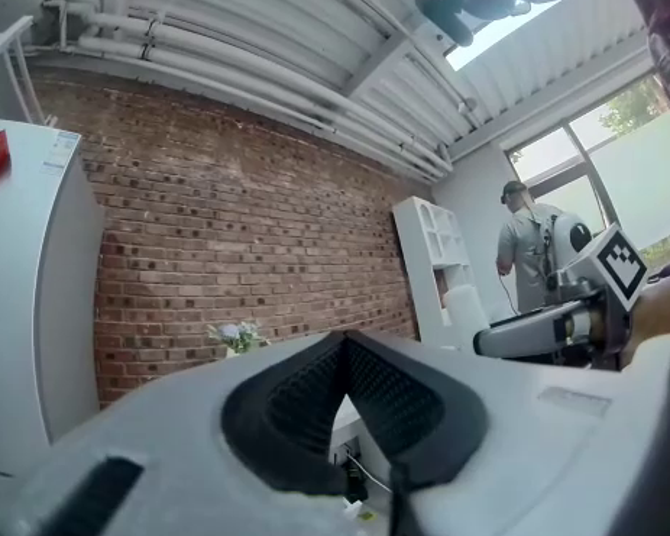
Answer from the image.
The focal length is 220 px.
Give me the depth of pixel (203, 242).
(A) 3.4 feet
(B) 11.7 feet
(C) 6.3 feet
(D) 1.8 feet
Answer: (A) 3.4 feet
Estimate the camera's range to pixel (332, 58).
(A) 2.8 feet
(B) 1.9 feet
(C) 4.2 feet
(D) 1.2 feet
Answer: (C) 4.2 feet
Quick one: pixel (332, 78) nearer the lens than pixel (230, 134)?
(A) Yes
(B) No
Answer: (B) No
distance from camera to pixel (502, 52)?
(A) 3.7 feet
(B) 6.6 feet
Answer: (A) 3.7 feet
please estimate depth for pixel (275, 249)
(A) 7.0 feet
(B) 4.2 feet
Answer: (B) 4.2 feet
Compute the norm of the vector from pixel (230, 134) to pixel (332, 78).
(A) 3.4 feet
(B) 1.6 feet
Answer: (A) 3.4 feet
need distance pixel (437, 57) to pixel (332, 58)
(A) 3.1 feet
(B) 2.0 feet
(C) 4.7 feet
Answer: (A) 3.1 feet
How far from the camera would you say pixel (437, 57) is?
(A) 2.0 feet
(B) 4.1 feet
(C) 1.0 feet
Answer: (B) 4.1 feet
